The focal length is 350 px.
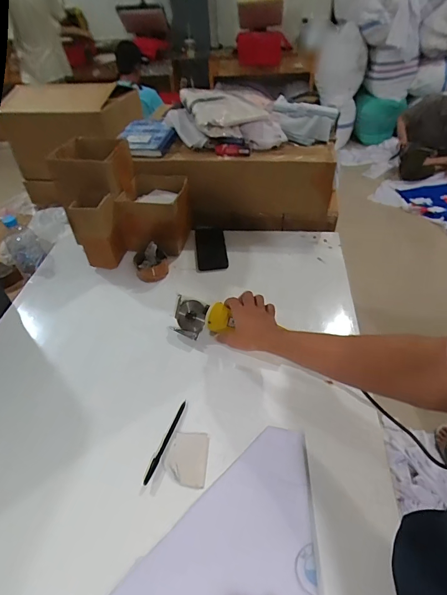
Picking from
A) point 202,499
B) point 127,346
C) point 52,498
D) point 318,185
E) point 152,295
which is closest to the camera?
point 202,499

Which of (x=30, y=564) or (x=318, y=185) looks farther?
(x=318, y=185)

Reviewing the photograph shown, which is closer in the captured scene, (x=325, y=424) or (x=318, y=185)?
(x=325, y=424)

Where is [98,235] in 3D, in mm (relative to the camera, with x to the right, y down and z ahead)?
(-304, -152, 861)

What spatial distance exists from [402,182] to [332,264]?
2023 millimetres

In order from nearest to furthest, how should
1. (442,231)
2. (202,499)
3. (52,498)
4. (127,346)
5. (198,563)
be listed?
(198,563)
(202,499)
(52,498)
(127,346)
(442,231)

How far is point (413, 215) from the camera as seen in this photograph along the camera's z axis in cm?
227.9

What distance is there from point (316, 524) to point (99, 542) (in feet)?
1.088

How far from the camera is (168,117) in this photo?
43.19 inches

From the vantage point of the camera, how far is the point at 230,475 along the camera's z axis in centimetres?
53.8

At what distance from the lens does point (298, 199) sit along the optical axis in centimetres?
96.0

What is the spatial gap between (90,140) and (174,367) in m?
0.637

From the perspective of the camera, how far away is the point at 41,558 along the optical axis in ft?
1.729

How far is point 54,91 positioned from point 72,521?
1690mm

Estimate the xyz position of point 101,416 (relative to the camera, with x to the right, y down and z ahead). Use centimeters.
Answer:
(-23.1, 22.6, 66.9)

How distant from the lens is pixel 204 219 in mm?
1089

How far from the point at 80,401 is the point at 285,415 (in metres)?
0.389

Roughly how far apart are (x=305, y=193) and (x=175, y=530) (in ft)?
2.636

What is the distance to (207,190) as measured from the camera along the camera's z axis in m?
1.010

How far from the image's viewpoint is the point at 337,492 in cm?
51.1

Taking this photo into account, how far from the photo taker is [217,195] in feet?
3.331

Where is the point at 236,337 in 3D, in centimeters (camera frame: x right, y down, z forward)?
(2.3, 7.1, 62.8)
